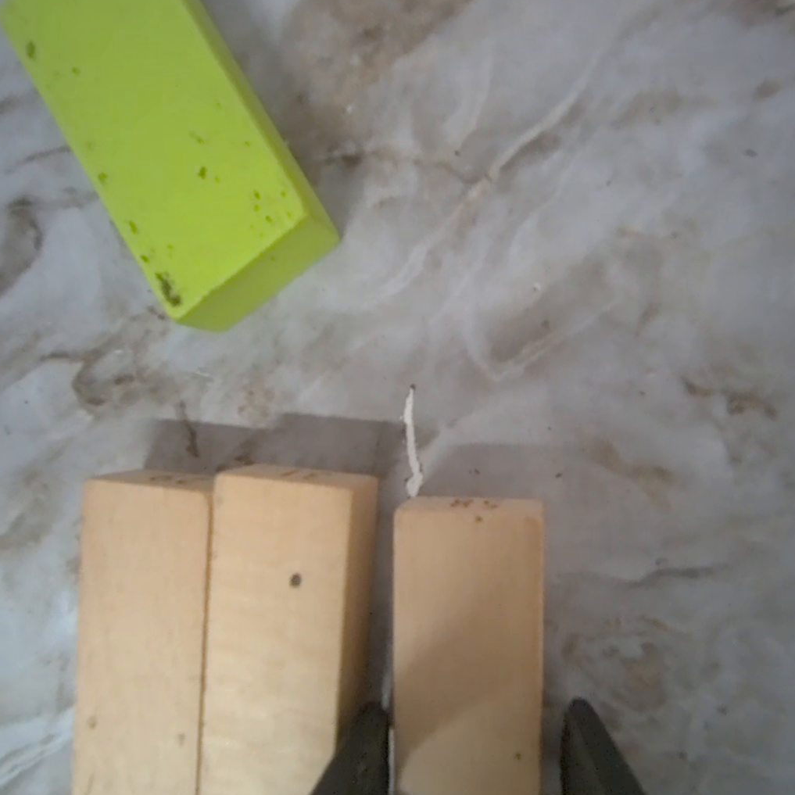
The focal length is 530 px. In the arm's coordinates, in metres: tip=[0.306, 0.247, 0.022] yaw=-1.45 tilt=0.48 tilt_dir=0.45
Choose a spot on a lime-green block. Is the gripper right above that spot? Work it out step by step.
Lime-green block: at (219, 217)
Where the gripper would land: (470, 731)
Error right in the picture ≈ -0.039 m
Error up in the picture ≈ 0.083 m
Picture right, in the arm's axes = (cos(yaw), sin(yaw)) = (cos(-1.45), sin(-1.45)) = (0.121, -0.993)
Picture up, in the arm's axes = (-sin(yaw), cos(yaw)) = (0.993, 0.121)
Move = error right × picture right + error up × picture up = -0.039 × (0.121, -0.993) + 0.083 × (0.993, 0.121) = (0.078, 0.049) m
Goal = tip + move = (0.306, 0.247) + (0.078, 0.049) = (0.384, 0.296) m
Length of the move = √(0.078² + 0.049²) = 0.092 m
Lined up (within 0.02 m)? 0.092 ≥ 0.02, so no
